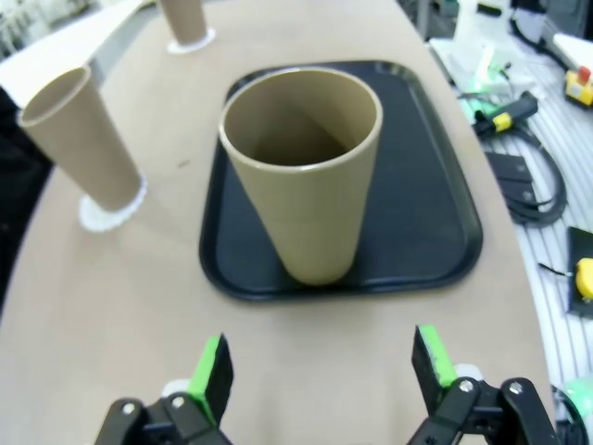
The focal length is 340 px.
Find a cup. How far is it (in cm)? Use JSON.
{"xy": [302, 171], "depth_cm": 14.4}
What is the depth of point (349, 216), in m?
0.195
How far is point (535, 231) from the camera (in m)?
0.439
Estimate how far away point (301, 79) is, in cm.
19.2
